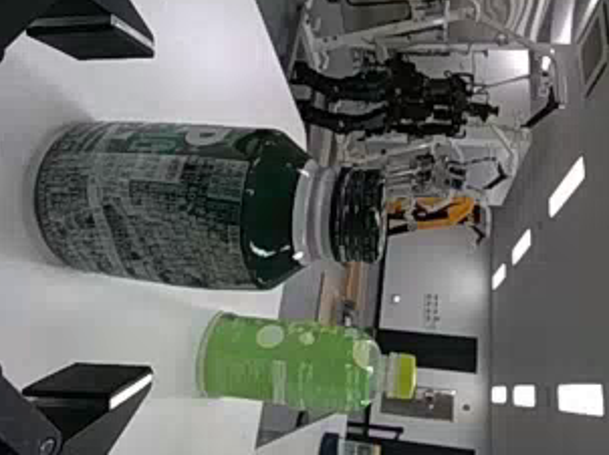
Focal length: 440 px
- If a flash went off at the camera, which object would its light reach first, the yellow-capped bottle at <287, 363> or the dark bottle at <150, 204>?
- the dark bottle
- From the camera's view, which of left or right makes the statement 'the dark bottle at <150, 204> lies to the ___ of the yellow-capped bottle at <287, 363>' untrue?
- right
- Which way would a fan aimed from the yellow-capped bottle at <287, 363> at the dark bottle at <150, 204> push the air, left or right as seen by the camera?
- left
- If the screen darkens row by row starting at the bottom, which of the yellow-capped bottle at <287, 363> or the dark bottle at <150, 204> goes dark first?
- the yellow-capped bottle
